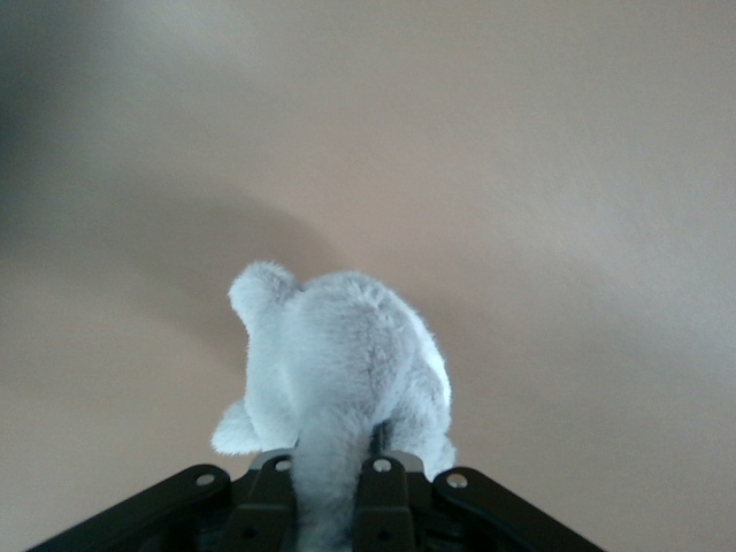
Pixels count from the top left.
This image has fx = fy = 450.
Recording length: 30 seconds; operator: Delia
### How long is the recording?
30 seconds

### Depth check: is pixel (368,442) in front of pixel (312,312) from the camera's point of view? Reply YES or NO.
YES

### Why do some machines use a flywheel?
A flywheel stores rotational energy and helps keep the machine's speed steady.

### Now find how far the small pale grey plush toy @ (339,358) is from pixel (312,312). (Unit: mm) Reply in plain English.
The distance is about 25 millimeters.

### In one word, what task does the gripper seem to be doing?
Grasping

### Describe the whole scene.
A fluffy pale grey plush toy sits between the black jaws of a gripper at the bottom of the view. Behind it is a plain beige surface with soft shadows across it.

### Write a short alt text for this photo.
A fuzzy pale grey soft toy at a black gripper against a plain beige background.

